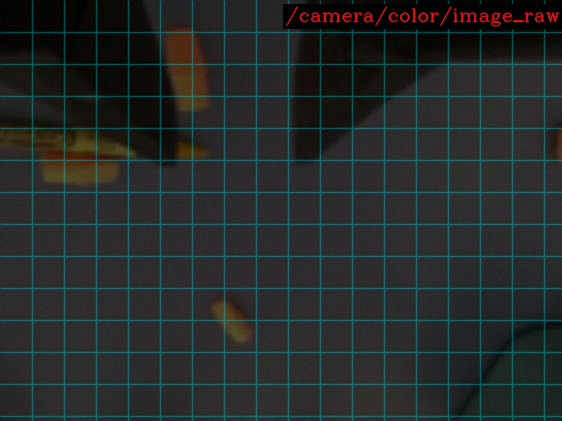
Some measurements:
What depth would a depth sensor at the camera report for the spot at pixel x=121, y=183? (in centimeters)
15.8 cm
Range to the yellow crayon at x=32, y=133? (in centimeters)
13.4 cm
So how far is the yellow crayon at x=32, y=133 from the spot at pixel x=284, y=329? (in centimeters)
15.7 cm
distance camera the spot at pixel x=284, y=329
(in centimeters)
23.1 cm
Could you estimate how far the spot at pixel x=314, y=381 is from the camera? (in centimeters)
27.0 cm
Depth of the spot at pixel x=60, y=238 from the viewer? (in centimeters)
16.7 cm
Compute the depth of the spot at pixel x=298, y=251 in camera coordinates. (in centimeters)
19.7 cm
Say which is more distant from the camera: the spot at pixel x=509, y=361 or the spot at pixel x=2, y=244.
the spot at pixel x=509, y=361
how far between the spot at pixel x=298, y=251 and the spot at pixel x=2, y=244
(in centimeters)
12.5 cm
